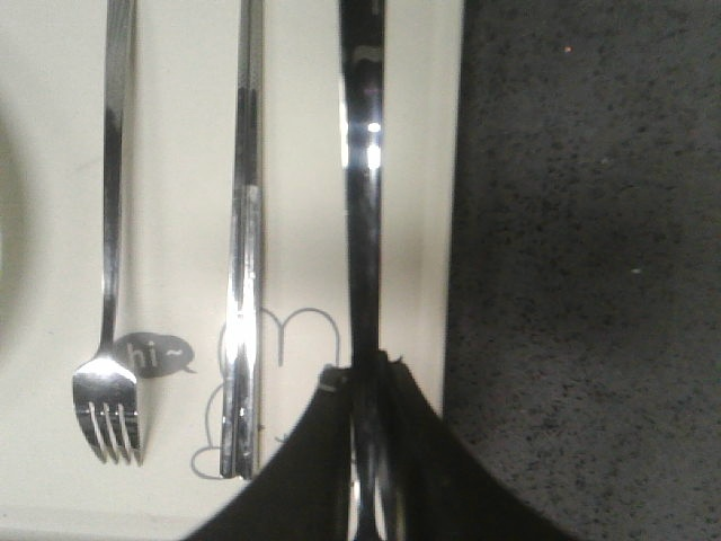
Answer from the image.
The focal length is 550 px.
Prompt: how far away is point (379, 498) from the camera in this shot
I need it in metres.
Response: about 0.108 m

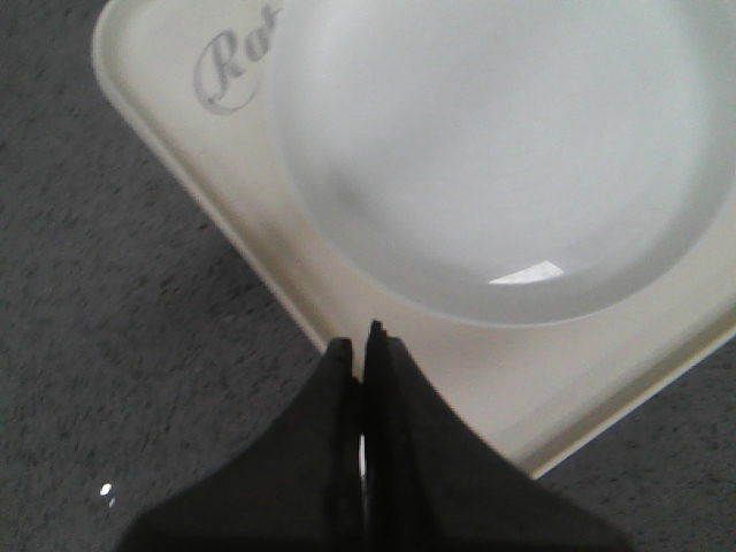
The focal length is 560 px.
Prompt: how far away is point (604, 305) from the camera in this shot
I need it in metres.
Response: about 0.220 m

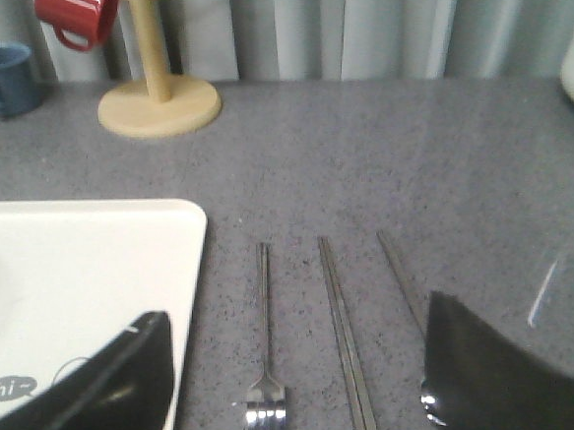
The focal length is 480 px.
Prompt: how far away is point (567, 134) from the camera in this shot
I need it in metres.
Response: about 0.558 m

